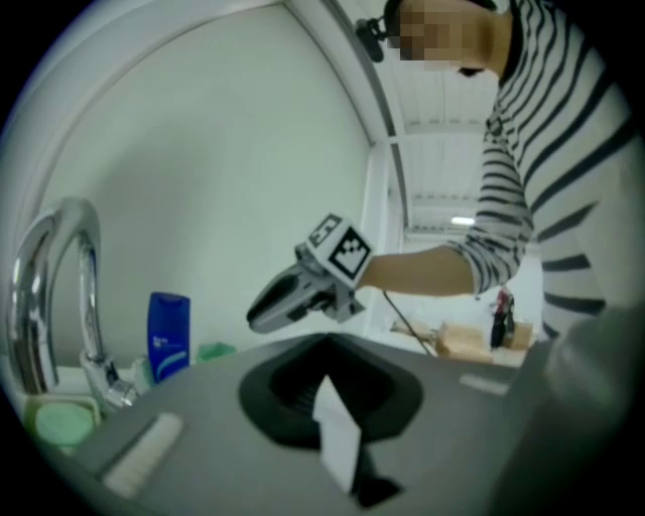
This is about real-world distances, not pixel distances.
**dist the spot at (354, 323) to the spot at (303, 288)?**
117.4 centimetres

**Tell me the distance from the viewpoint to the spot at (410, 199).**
242.7 centimetres

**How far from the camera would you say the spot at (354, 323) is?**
121.0 centimetres

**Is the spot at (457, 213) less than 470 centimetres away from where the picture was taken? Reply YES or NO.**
YES

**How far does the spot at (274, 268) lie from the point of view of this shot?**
54.6 centimetres

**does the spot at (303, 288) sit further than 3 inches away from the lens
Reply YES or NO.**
YES

